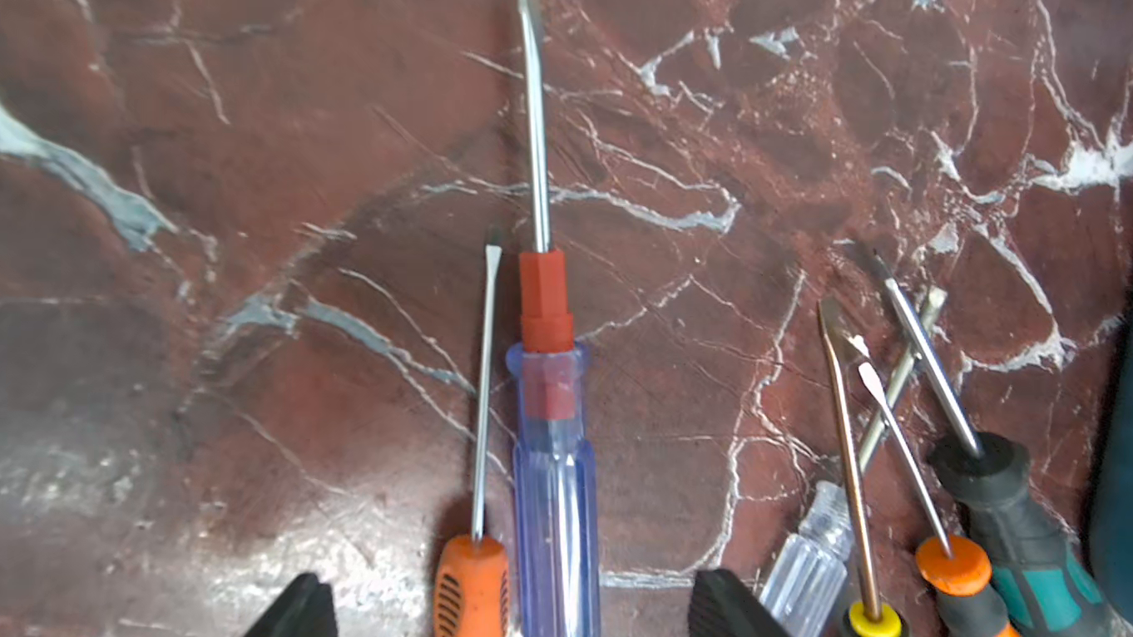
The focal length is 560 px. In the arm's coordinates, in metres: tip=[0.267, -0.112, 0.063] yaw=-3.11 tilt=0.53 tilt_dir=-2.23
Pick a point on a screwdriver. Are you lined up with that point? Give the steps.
Screwdriver: pixel (554, 461)
Going straight down, the gripper lands at: (440, 473)
Gap right in the picture ≈ 0.025 m
Gap up in the picture ≈ 0.005 m
Picture right, in the arm's axes = (cos(yaw), sin(yaw)) = (cos(-3.11), sin(-3.11)) = (-1.000, -0.032)
Picture up, in the arm's axes = (-sin(yaw), cos(yaw)) = (0.032, -1.000)
Move = gap right · picture right + gap up · picture up = 0.025 · (-1.000, -0.032) + 0.005 · (0.032, -1.000) = (-0.025, -0.006) m
Target = tip + move = (0.267, -0.112) + (-0.025, -0.006) = (0.242, -0.118) m
Length of the move = √((-0.025)² + (-0.006)²) = 0.026 m
Lined up (within 0.02 m)? 0.026 ≥ 0.02, so no
